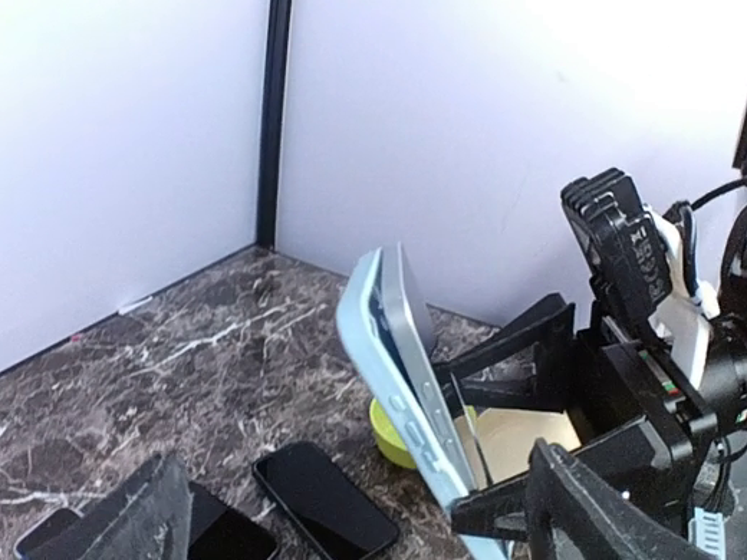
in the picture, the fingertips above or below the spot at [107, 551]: above
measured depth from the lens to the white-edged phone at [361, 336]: 15.3 cm
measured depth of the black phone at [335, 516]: 39.2 cm
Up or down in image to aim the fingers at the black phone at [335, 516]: down
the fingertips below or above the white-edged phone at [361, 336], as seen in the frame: below
